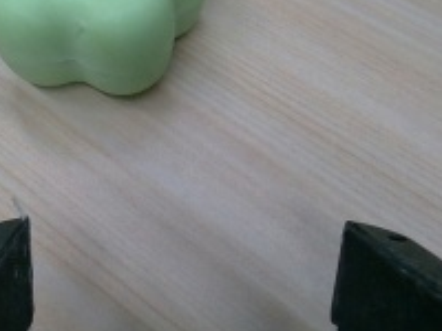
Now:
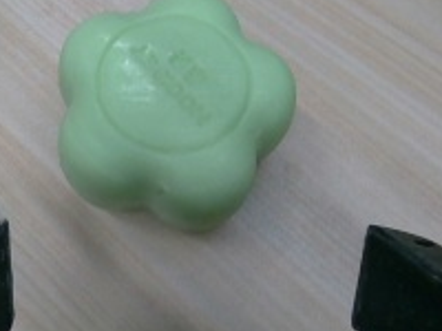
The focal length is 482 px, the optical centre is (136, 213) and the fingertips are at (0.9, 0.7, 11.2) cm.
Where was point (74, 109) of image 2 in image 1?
out of view
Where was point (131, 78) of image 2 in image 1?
out of view
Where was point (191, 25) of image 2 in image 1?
out of view
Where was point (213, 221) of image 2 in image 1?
[142, 79]
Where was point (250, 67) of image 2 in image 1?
out of view
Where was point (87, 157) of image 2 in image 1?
[6, 6]
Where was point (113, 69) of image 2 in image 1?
out of view
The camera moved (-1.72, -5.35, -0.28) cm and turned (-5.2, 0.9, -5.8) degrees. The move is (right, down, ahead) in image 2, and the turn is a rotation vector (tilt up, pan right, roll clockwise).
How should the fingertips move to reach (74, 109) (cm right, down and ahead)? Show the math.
In image 1: out of view, so can't triangulate
Depth by eye: about 12.3 cm
Right of the camera = (x - centre x) * depth / focal length = (74 - 136) * 12.3 / 482 = -1.6 cm
Down from the camera = (y - centre y) * depth / focal length = (109 - 213) * 12.3 / 482 = -2.7 cm
Offset = (right, down, depth) - fingertips = (-1.6, -2.7, 12.3) - (0.9, 0.7, 11.2) = (-2.5, -3.4, 1.1) cm
Would closing now pinch that exact spot? no
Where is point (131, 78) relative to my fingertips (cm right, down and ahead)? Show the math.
In image 1: out of view, so can't triangulate
Depth by eye: about 12.1 cm
Right of the camera = (x - centre x) * depth / focal length = (131 - 136) * 12.1 / 482 = -0.1 cm
Down from the camera = (y - centre y) * depth / focal length = (78 - 213) * 12.1 / 482 = -3.4 cm
Offset = (right, down, depth) - fingertips = (-0.1, -3.4, 12.1) - (0.9, 0.7, 11.2) = (-1.0, -4.1, 0.9) cm
Would closing now pinch that exact spot? no
